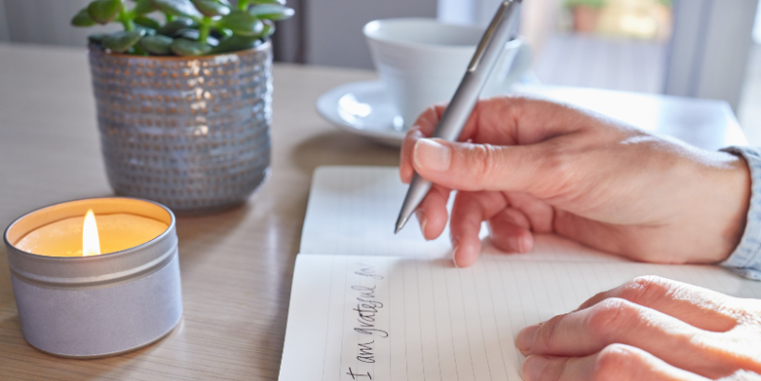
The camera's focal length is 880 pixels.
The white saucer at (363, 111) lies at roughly 58 centimetres from the camera.
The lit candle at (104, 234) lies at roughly 35 centimetres from the camera.
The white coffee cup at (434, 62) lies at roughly 50 centimetres from the camera.
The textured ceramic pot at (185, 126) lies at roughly 41 centimetres from the camera.
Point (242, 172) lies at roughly 43 centimetres from the camera.
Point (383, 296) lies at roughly 36 centimetres from the camera.
